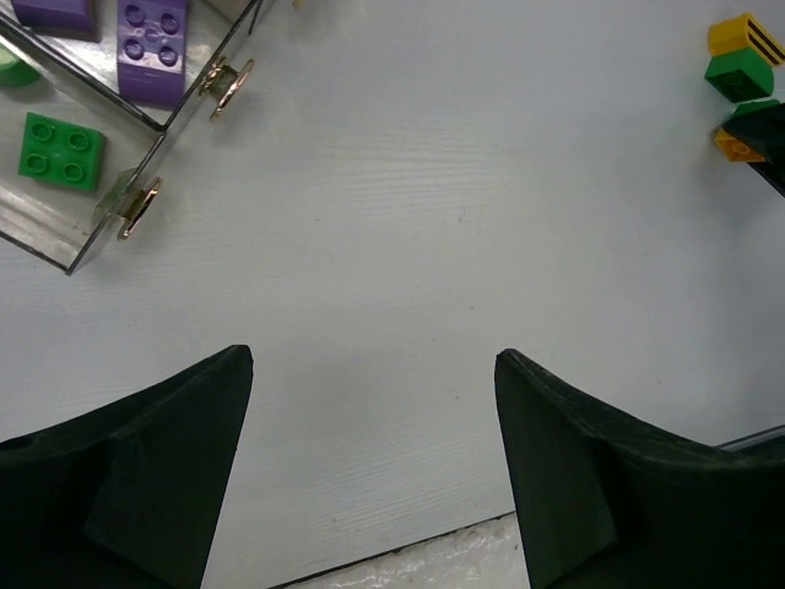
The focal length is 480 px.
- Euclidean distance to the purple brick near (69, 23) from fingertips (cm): 23
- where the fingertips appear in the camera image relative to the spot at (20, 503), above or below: above
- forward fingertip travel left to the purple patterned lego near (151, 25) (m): 0.18
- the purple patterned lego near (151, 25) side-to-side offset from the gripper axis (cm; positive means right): -12
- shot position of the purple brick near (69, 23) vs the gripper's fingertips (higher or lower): higher
